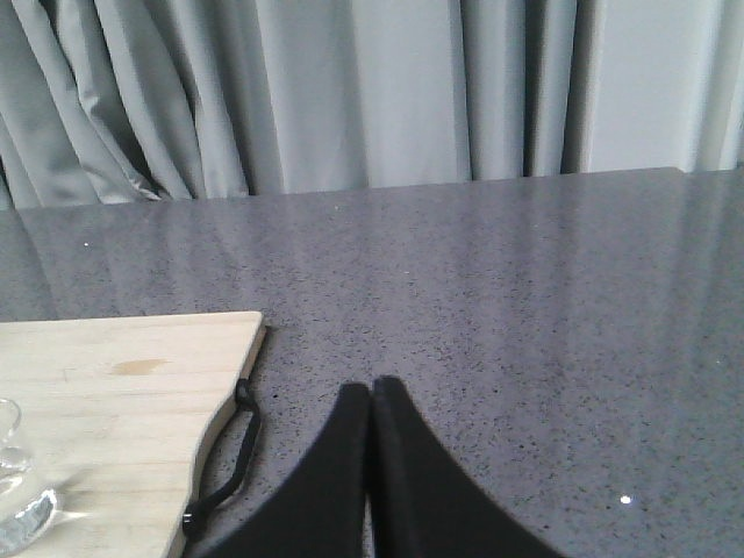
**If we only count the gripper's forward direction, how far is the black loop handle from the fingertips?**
Around 133 mm

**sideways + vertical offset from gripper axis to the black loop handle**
90 mm left / 150 mm down

